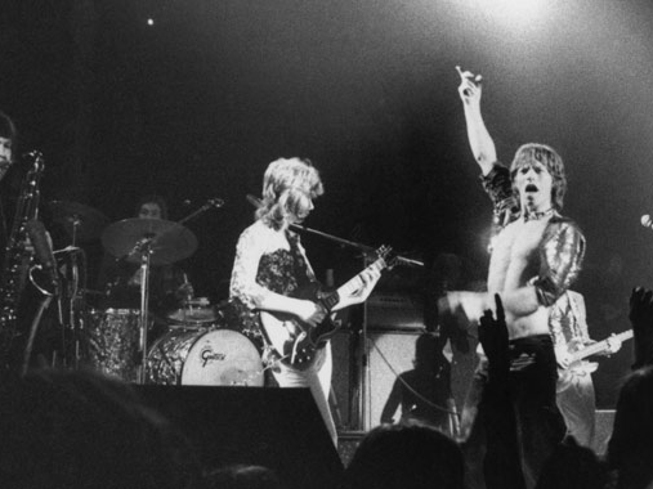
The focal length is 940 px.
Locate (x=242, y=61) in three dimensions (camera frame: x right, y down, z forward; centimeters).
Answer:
(-92, -203, 1038)

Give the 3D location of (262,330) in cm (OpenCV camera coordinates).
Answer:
(-45, 59, 652)

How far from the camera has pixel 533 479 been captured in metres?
4.24

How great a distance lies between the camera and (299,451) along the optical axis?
298cm

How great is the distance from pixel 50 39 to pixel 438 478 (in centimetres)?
736

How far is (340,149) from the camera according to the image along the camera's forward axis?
35.3 feet

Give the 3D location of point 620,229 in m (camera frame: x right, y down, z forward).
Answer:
(3.23, -0.16, 10.33)

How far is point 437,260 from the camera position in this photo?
361 inches

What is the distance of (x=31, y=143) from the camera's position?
8.41 meters

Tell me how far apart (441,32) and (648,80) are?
225 centimetres

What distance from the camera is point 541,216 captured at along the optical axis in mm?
4947

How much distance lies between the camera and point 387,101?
1072 cm

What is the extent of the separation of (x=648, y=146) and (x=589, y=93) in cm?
83

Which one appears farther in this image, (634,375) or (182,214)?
(182,214)

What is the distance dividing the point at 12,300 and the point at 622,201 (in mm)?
7184

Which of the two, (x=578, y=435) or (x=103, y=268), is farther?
(x=103, y=268)

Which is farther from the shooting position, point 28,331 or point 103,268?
point 103,268

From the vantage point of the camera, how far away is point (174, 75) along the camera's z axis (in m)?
10.1

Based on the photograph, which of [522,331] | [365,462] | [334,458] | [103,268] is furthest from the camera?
[103,268]

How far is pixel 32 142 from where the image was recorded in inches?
331

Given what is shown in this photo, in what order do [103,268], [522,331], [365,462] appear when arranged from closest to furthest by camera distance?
[365,462], [522,331], [103,268]

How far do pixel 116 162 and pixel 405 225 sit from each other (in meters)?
3.30

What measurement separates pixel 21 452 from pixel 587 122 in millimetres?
8577
